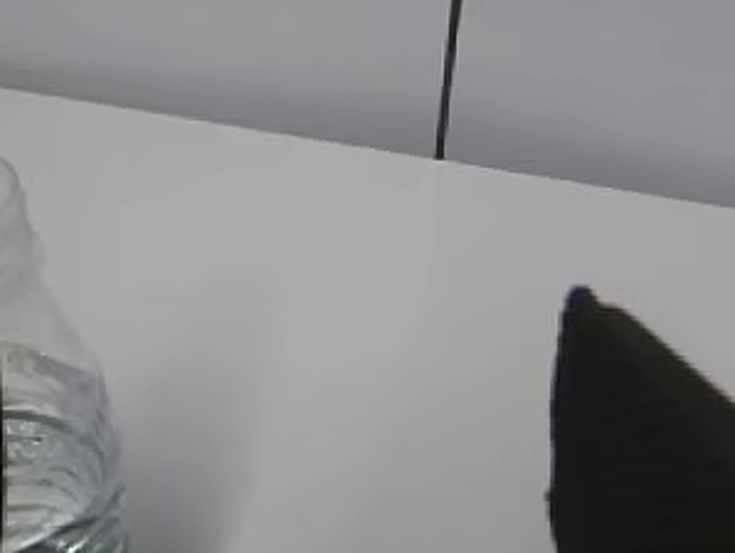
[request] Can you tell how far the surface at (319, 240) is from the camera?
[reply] About 19 in
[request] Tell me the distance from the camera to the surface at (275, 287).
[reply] About 18 in
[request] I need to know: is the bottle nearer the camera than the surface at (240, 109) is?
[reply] Yes
